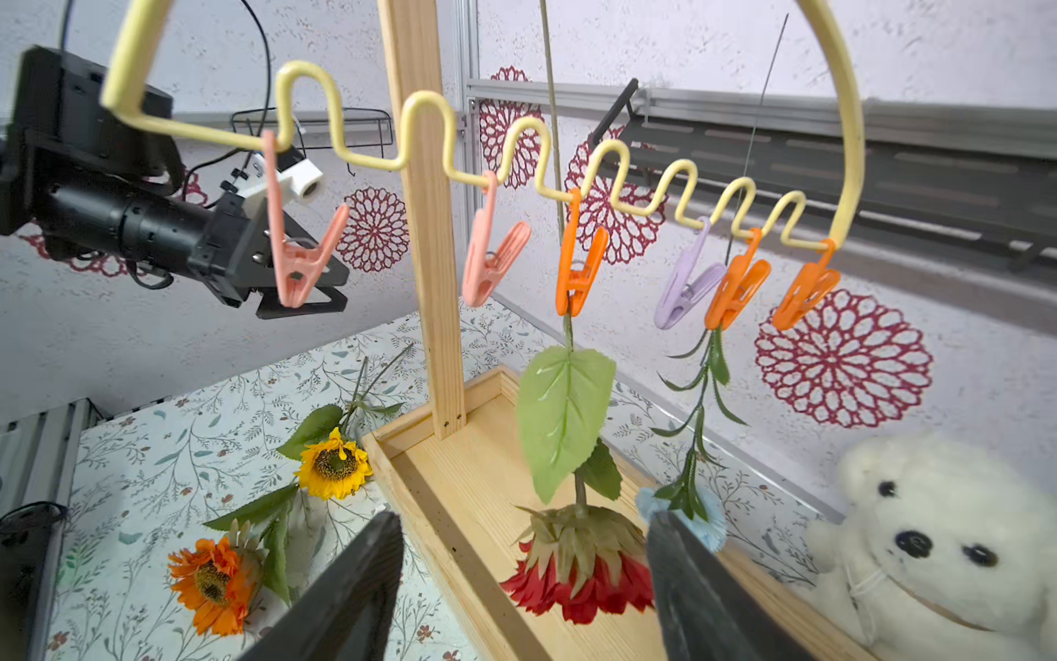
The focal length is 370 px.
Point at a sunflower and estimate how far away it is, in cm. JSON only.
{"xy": [336, 469], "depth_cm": 47.3}
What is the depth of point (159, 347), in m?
0.63
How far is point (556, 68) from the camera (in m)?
0.62
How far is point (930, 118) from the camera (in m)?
0.32
